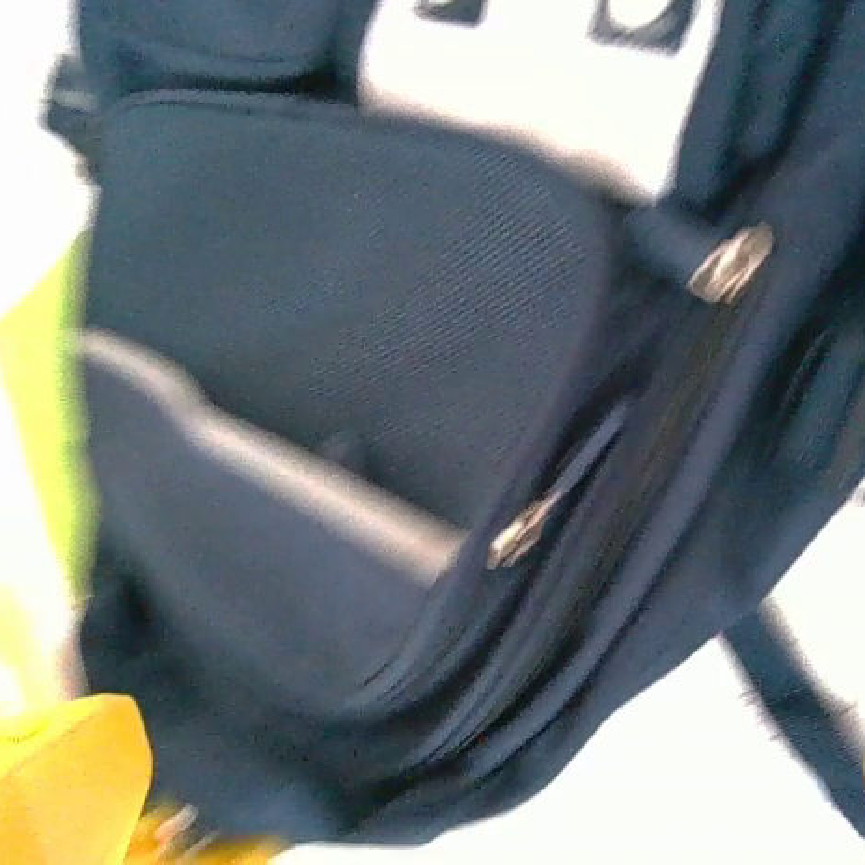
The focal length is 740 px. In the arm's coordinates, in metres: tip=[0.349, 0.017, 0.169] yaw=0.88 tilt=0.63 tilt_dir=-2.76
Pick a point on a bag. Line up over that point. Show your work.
Bag: pixel (356, 412)
Where the gripper would land: (745, 532)
Error right in the picture: about -0.104 m
Error up in the picture: about 0.027 m
Picture right, in the arm's axes = (cos(yaw), sin(yaw)) = (cos(0.88), sin(0.88)) = (0.637, 0.771)
Picture up, in the arm's axes = (-sin(yaw), cos(yaw)) = (-0.771, 0.637)
Move = error right * picture right + error up * picture up = -0.104 * (0.637, 0.771) + 0.027 * (-0.771, 0.637) = (-0.087, -0.063) m
Target = tip + move = (0.349, 0.017) + (-0.087, -0.063) = (0.262, -0.046) m
Distance to move = sqrt((-0.087)^2 + (-0.063)^2) = 0.107 m
Lined up before the move (within 0.02 m)? 0.107 >= 0.02, so no
